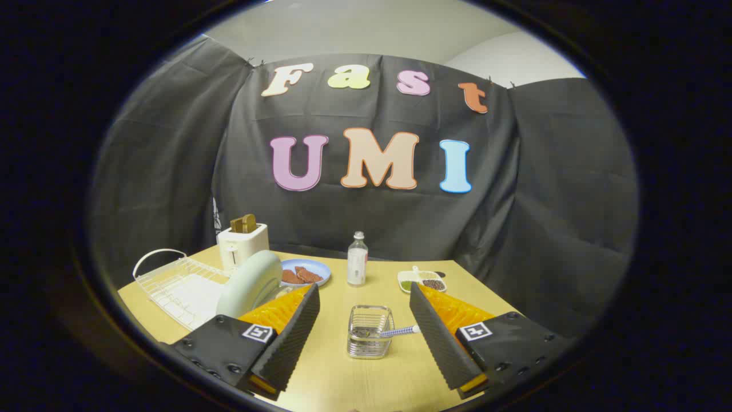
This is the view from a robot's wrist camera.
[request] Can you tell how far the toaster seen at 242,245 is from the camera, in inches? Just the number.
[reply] 17.8
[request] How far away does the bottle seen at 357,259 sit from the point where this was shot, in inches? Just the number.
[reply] 21.4
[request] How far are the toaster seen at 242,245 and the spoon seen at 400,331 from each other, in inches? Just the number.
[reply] 19.1
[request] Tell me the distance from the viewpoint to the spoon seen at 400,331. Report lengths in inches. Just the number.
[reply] 8.1
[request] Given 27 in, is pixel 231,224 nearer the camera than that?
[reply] Yes.
